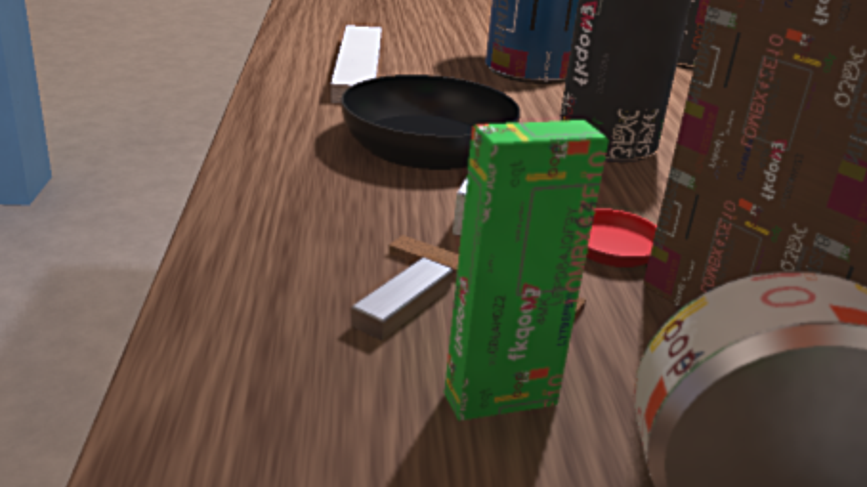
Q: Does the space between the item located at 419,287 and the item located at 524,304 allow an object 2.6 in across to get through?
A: No
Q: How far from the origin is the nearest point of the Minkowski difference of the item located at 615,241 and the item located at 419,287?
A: ~2.8 in
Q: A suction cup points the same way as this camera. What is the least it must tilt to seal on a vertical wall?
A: ~29°
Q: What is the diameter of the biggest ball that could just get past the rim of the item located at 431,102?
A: ~4.3 in
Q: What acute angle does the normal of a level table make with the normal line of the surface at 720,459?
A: ~90°
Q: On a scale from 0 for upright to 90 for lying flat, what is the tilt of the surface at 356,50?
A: ~90°
